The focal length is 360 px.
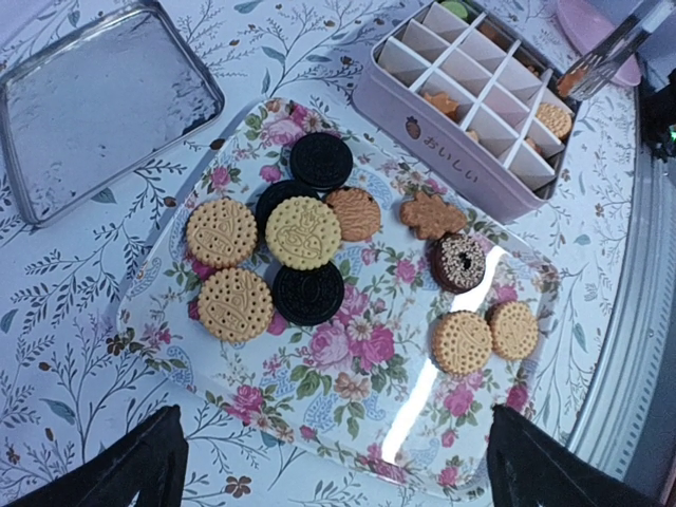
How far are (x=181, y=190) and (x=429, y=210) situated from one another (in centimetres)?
18.3

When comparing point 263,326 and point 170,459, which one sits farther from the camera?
point 263,326

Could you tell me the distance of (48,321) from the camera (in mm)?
198

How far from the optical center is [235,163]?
0.825 feet

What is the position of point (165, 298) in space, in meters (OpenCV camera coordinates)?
(-0.113, 0.033, 0.219)

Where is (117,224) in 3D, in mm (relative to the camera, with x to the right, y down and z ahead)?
(-156, -18, 226)

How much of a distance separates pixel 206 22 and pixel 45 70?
0.545ft

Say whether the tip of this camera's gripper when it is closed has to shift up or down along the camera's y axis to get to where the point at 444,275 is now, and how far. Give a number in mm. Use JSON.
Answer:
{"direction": "up", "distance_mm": 33}

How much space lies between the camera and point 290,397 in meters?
0.22

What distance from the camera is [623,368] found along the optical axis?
0.29 m

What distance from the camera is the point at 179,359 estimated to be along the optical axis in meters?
0.21

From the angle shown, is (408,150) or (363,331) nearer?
(363,331)

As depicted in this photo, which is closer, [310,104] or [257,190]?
[257,190]

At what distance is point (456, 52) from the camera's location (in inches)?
10.52

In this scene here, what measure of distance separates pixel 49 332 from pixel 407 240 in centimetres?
27.4

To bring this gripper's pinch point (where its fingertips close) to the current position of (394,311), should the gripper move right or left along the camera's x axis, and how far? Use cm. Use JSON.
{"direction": "right", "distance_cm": 4.1}

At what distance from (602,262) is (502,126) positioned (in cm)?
20.1

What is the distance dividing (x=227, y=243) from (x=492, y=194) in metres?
0.20

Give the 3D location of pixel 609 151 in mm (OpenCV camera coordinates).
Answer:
(359, -127, 365)

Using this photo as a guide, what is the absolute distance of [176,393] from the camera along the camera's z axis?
0.686 feet

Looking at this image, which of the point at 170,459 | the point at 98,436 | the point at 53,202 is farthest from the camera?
the point at 53,202

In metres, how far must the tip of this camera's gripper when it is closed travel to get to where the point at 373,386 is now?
0.15

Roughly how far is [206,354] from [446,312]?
0.567 ft

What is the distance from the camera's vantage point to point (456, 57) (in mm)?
269

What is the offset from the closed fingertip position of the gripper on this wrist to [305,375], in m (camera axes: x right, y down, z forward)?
(-0.020, 0.031, 0.132)

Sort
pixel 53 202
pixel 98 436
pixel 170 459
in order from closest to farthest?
1. pixel 170 459
2. pixel 98 436
3. pixel 53 202

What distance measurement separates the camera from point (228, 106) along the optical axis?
0.27 metres
